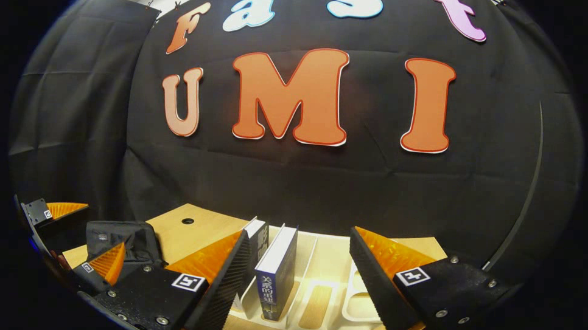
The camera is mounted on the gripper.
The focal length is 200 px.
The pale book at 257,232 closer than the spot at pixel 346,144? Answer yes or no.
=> yes
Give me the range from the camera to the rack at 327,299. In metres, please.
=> Approximately 0.344 m.
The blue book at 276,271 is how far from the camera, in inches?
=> Somewhere near 8.4 in.
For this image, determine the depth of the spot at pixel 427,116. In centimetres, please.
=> The depth is 40.6 cm.
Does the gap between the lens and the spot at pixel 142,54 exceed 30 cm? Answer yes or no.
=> yes
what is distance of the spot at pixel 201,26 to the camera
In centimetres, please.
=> Around 52.5 cm.
